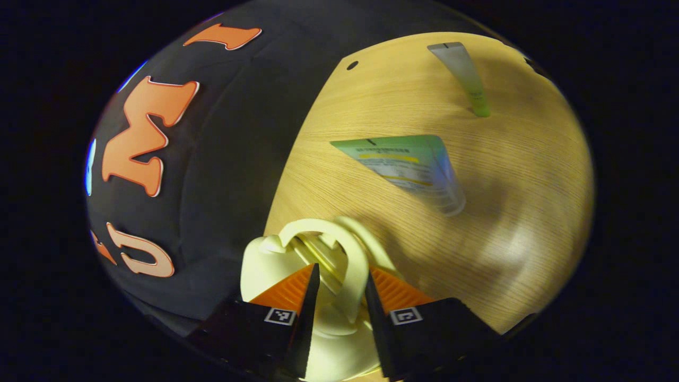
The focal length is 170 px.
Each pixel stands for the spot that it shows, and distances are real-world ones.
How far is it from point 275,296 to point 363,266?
0.216ft

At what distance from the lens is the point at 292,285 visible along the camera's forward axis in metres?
0.09

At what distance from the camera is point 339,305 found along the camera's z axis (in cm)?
9.8

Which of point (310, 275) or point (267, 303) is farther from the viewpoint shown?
point (310, 275)

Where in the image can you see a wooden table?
[371, 106]

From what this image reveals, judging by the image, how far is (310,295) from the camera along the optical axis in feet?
0.27

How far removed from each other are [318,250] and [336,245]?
0.060ft

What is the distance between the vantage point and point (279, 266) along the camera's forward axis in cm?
14.1

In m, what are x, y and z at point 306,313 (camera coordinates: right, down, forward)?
(-0.018, 0.073, 0.067)

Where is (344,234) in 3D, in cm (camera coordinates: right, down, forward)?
(0.4, 3.8, 13.2)

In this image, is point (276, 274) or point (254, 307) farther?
point (276, 274)

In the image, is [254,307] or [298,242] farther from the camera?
[298,242]

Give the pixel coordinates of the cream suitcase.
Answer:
(354,272)

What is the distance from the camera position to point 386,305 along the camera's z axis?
0.07 meters

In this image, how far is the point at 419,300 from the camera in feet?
0.23

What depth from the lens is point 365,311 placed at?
0.10 m

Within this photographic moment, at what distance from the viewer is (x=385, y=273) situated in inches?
4.20

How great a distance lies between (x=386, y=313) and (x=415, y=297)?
0.074 feet
